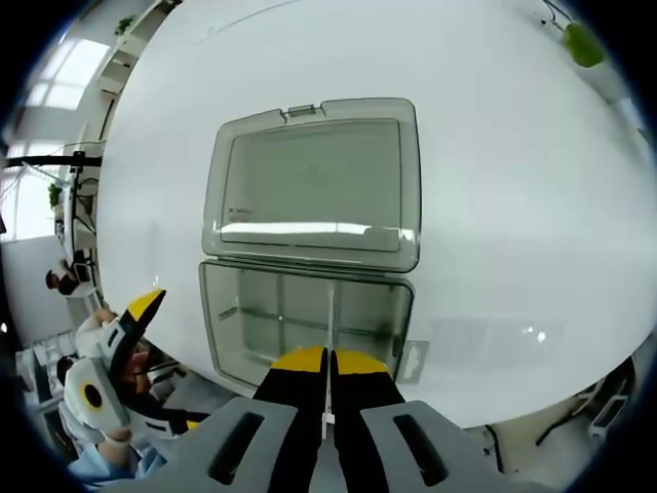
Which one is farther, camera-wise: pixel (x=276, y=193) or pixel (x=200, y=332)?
pixel (x=200, y=332)

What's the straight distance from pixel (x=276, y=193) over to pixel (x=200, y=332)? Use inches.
8.2

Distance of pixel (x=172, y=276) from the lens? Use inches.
9.2

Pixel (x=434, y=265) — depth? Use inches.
6.0

